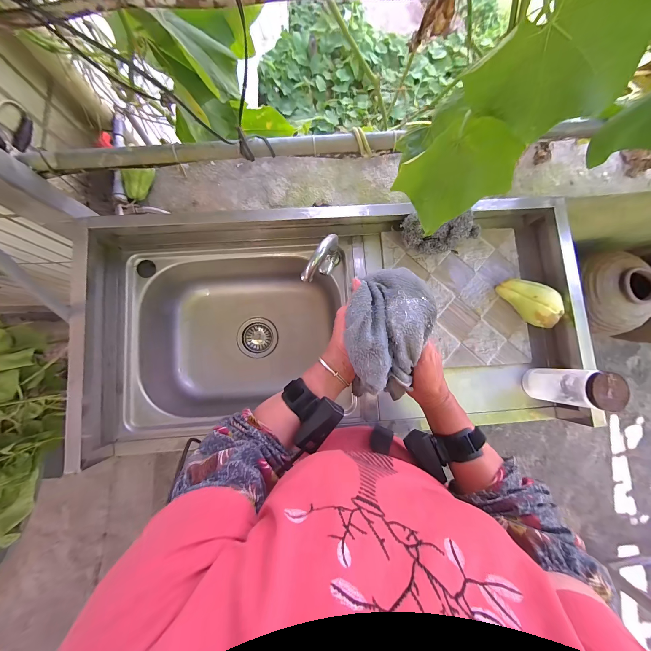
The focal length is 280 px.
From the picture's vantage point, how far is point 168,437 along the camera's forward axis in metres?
0.567

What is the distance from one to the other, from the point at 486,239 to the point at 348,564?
644 millimetres

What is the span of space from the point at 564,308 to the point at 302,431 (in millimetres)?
550

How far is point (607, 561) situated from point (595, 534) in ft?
0.314

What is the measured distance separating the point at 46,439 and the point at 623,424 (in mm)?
2085

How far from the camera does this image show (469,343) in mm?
582

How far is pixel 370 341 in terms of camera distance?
0.347 meters

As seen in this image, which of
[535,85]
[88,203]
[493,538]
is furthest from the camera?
[88,203]

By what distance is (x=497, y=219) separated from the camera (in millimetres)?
629

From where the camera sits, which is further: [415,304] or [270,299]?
[270,299]

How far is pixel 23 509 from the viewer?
2.228 ft

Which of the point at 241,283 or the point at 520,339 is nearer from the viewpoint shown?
the point at 520,339

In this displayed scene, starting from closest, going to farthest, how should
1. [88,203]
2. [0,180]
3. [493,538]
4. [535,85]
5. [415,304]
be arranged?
[535,85]
[493,538]
[415,304]
[0,180]
[88,203]

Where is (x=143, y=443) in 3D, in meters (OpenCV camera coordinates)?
(-0.367, 0.238, 0.562)

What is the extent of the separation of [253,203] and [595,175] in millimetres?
861

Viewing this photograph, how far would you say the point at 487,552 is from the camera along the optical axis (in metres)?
0.235

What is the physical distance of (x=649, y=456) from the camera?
1203mm

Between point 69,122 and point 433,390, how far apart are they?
0.896 metres

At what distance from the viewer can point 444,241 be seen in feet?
1.830

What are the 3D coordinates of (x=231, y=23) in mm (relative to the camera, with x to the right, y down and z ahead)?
(-148, -475, 438)

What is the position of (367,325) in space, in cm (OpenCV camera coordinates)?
(5.3, 0.0, 35.3)

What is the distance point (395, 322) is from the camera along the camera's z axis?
35.3 centimetres

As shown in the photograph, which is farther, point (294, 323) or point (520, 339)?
point (294, 323)
